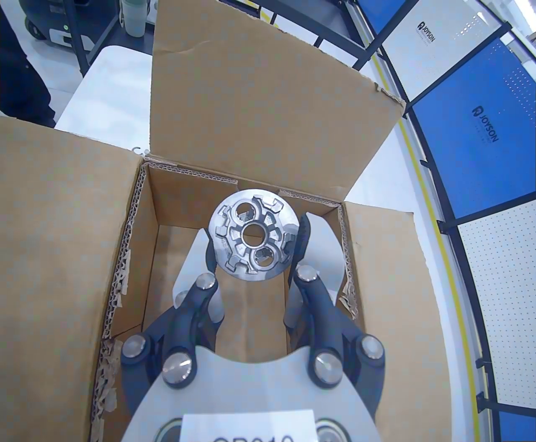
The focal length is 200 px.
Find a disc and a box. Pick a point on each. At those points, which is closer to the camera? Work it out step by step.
Disc: at (234, 229), depth ≈ 11.6 cm
Box: at (259, 105), depth ≈ 16.6 cm
Depths: 11.6 < 16.6
Closer: disc
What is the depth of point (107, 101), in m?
0.356
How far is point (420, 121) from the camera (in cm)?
213.8
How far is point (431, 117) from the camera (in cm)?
203.7
